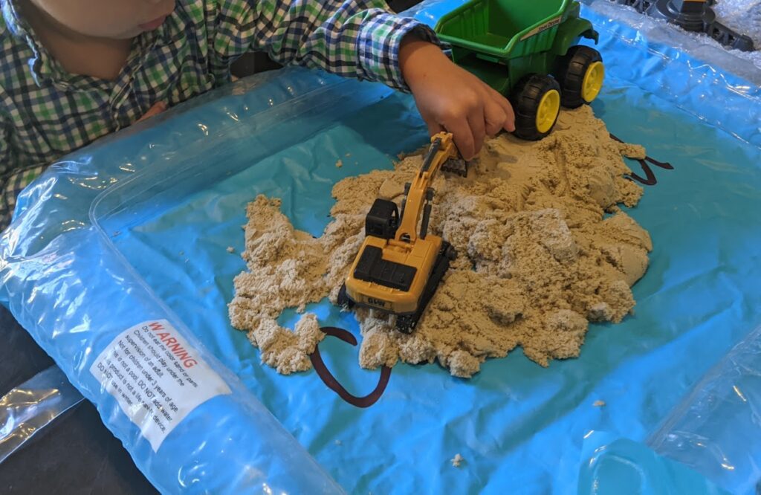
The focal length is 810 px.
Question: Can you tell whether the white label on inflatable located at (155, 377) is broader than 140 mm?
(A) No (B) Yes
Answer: A

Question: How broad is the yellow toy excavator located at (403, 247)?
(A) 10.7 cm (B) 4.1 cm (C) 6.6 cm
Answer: C

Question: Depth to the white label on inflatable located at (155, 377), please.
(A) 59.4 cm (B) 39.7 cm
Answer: A

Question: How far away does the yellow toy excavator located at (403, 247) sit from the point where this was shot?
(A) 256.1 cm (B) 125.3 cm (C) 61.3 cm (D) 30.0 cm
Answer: C

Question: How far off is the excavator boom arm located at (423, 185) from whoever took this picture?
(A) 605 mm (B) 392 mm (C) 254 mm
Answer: A

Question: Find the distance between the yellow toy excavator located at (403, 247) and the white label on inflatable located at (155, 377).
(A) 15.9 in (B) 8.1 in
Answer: B

